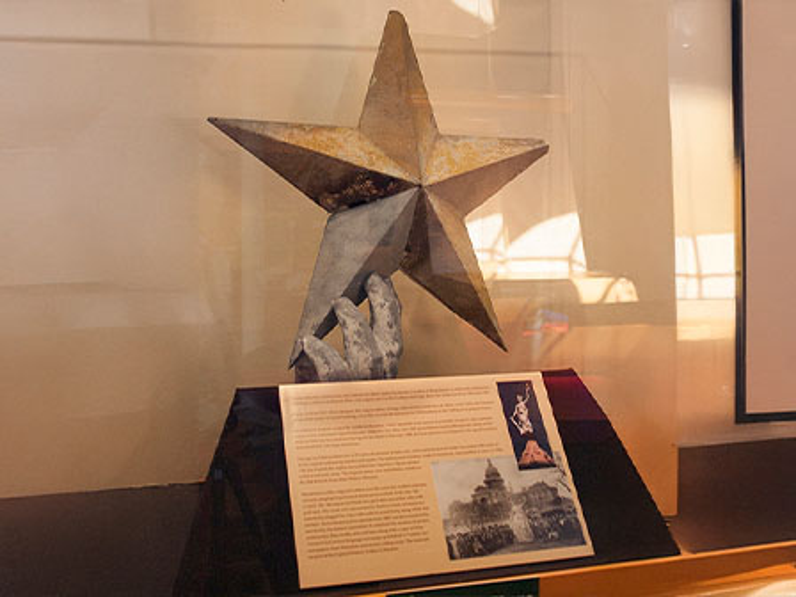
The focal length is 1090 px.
Q: From where this photo was taken, how far away is the five-pointed star located at [391, 192], in feet? Reply in plain English.
A: Its depth is about 6 feet.
Q: What's the length of the vector from point [496, 347] to point [86, 379], in feet? Reply in plain English.
A: 3 feet
Q: Work out whether point [496, 347] or the informational placard located at [425, 477] is the more distant one. Reply in plain English.
A: Point [496, 347] is further.
Q: Is distance camera to point [523, 278] smaller than 4 feet? Reply YES or NO.
A: NO
Q: Can you estimate how far point [93, 249] is from point [523, 278], in feet? Reply in plain English.
A: Best guess: 3 feet.
Q: Estimate depth: point [86, 379]. (Unit: feet) Reply in plain English.
A: Depth: 7 feet.
Q: does point [93, 249] sit further than 16 feet away from the lens
Reply YES or NO.
A: NO
